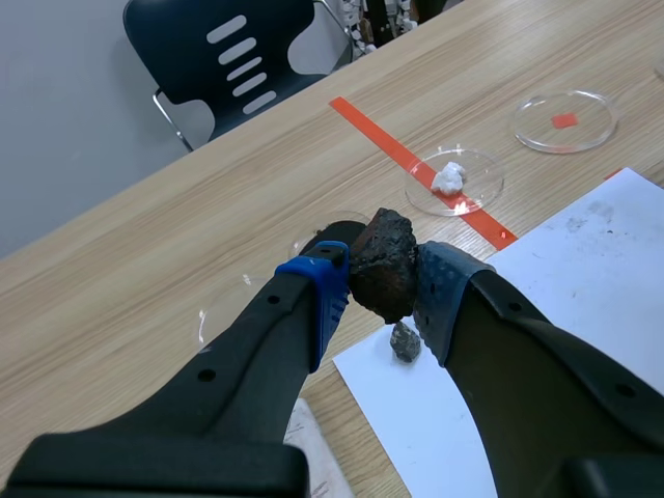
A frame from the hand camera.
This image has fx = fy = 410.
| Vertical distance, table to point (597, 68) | 0 mm |
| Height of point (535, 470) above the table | 185 mm |
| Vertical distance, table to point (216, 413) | 226 mm |
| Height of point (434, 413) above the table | 0 mm |
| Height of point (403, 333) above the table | 20 mm |
